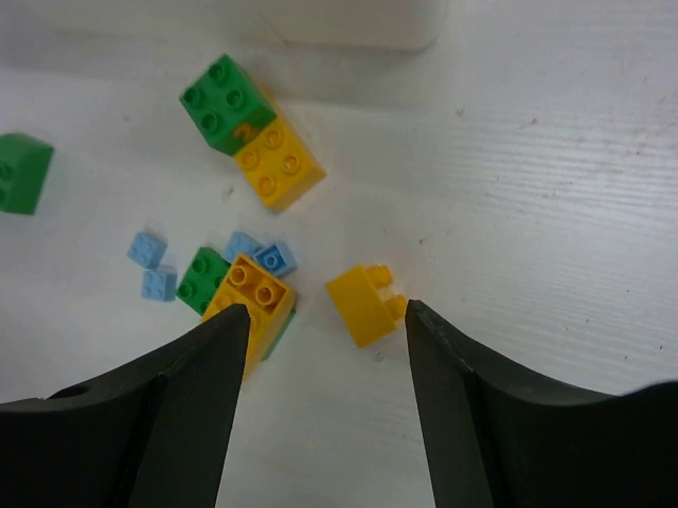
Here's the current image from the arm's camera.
Query: If this photo were mirrored horizontally, which would appear on the left, the yellow brick at (x=371, y=316) or the green brick at (x=229, y=110)?
Result: the yellow brick
Query: To push the green brick at (x=229, y=110) off the nearer of the photo's left and right edges, which side of it do I poke, right or left?
Result: right
